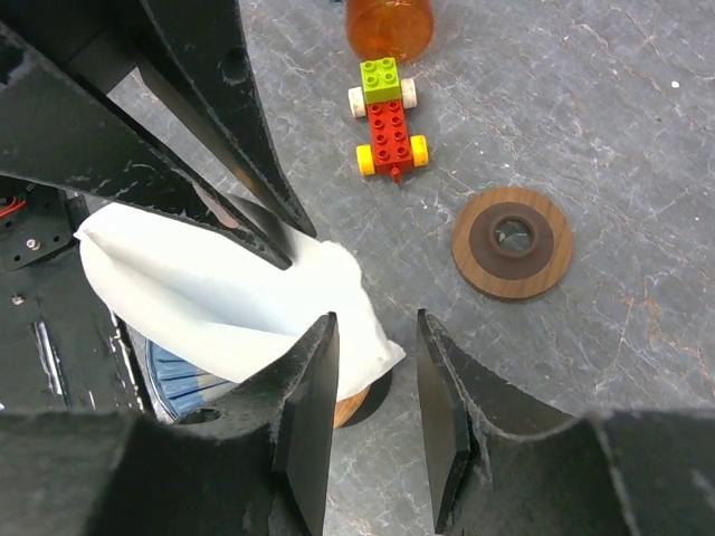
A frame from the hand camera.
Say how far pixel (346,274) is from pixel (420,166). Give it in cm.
29.6 cm
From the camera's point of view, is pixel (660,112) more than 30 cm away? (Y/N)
Y
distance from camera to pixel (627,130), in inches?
16.8 in
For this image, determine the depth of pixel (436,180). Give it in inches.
17.3 in
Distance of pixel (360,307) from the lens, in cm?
17.1 cm
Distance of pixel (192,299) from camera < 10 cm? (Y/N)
N
